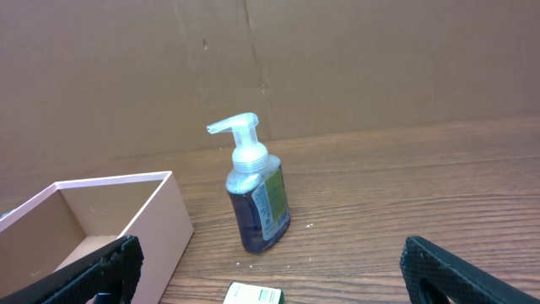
<question>How far should the end effector advance along its axis to be level with the bottle (meters)?</question>
<answer>0.193</answer>
<question>how much left or right till im lined up with the bottle
Report lengths in meters.</question>
<answer>left by 0.014</answer>
